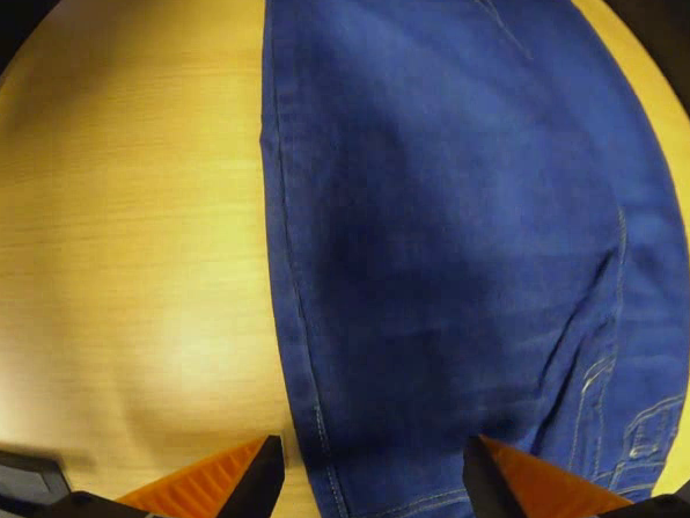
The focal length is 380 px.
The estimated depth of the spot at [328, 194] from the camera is 16cm.
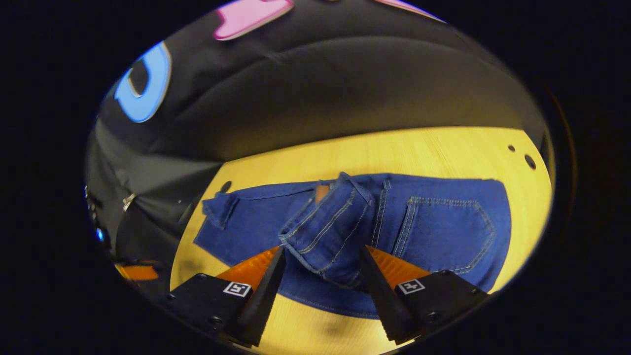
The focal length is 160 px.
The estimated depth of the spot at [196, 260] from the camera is 28cm.
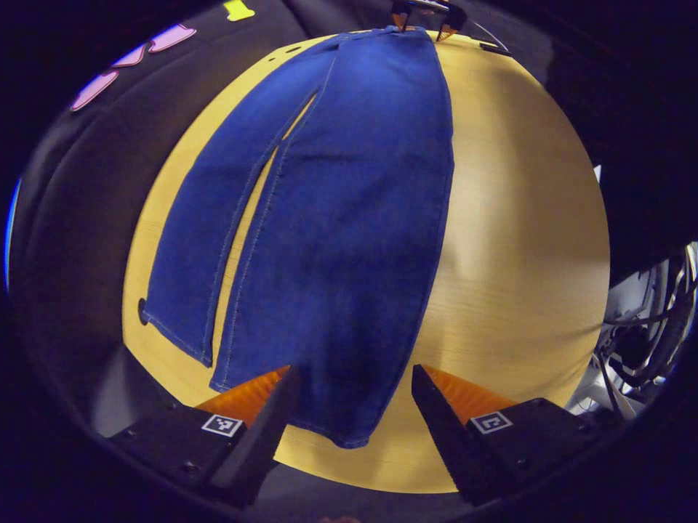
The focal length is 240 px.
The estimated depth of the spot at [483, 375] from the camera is 13cm.
